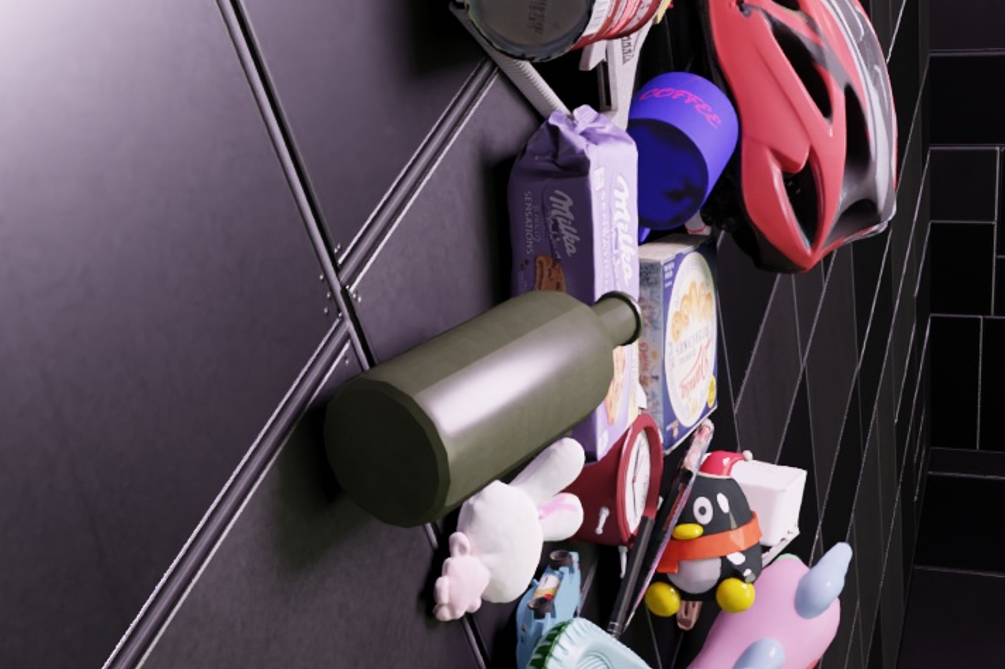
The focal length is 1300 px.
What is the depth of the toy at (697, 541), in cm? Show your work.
Edge pixels: (748, 458), (678, 625)
True size ≈ 14.5 cm
Size in pixels = √((748 − 678)² + (625 − 458)²) = 181 px
Depth = focal length × true size ÷ size in pixels = 1300 × 14.5 ÷ 181 = 104.1 cm
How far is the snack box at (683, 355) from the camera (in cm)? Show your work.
Edge pixels: (677, 236), (677, 445)
True size ≈ 15.9 cm
Size in pixels = 445 − 236 = 209 px
Depth = focal length × true size ÷ size in pixels = 1300 × 15.9 ÷ 209 = 98.9 cm
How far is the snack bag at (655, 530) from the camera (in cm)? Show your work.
Edge pixels: (708, 418), (613, 635)
True size ≈ 17.2 cm
Size in pixels = √((708 − 613)² + (635 − 418)²) = 237 px
Depth = focal length × true size ÷ size in pixels = 1300 × 17.2 ÷ 237 = 94.3 cm
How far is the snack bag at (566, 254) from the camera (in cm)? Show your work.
Edge pixels: (581, 106), (588, 460)
True size ≈ 20.9 cm
Size in pixels = √((588 − 581)² + (460 − 106)²) = 354 px
Depth = focal length × true size ÷ size in pixels = 1300 × 20.9 ÷ 354 = 76.8 cm
